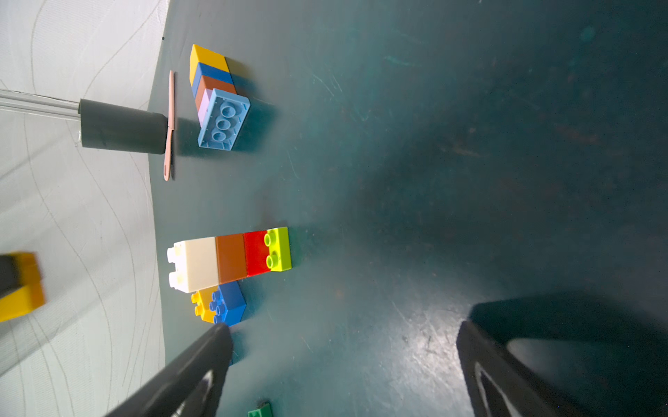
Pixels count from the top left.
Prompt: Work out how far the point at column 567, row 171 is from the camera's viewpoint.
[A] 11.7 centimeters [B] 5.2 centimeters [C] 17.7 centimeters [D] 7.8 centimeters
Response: D

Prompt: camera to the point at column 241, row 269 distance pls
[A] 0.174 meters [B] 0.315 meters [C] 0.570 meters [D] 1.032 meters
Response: A

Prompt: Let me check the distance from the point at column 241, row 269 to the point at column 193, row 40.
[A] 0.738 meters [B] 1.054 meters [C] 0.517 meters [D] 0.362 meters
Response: D

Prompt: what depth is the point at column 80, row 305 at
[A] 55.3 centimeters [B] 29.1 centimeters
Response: A

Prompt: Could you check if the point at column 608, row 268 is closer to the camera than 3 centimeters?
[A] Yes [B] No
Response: B

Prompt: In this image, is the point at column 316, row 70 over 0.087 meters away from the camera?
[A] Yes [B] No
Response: A

